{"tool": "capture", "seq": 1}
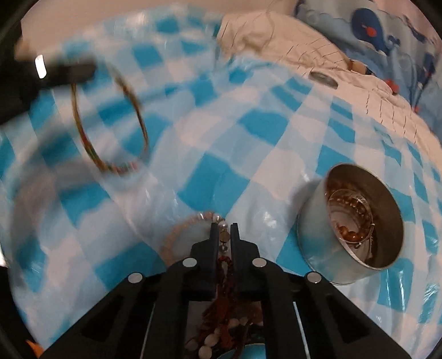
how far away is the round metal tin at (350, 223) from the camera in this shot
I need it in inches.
5.3
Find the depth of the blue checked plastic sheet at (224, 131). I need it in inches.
7.5
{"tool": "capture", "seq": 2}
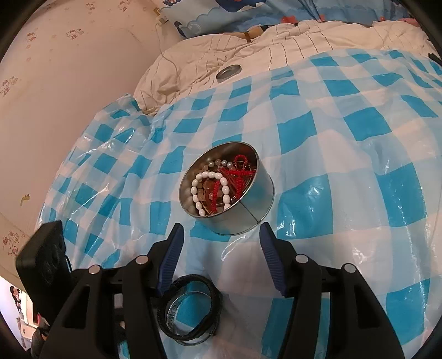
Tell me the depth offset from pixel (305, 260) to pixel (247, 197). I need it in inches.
2.9
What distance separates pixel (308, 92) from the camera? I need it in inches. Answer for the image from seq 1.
12.2
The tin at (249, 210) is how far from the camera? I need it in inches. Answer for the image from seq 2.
6.1
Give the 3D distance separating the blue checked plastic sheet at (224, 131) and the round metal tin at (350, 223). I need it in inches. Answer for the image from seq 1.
6.5
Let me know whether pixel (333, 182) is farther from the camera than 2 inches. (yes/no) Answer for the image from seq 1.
Yes.
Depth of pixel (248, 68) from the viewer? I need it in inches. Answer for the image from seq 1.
11.7
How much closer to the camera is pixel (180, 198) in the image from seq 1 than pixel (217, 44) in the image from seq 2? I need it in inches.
20.3
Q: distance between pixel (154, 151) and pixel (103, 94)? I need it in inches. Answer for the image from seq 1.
6.1
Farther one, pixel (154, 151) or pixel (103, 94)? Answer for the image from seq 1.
pixel (103, 94)
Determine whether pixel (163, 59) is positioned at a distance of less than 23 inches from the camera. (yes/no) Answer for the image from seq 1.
Yes.
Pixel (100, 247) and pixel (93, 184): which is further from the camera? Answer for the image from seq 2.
pixel (93, 184)
